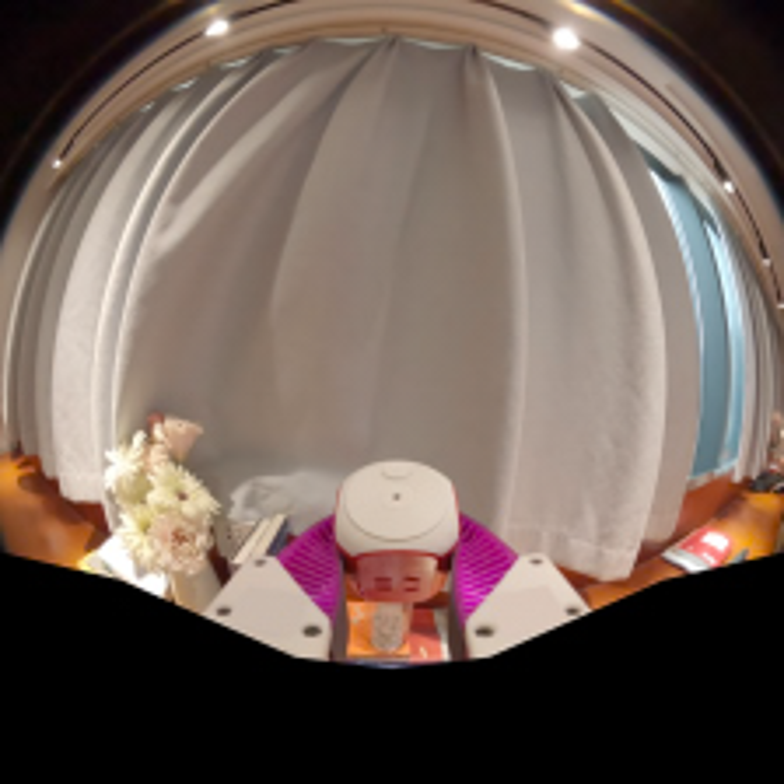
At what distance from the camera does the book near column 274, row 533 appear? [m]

0.420 metres

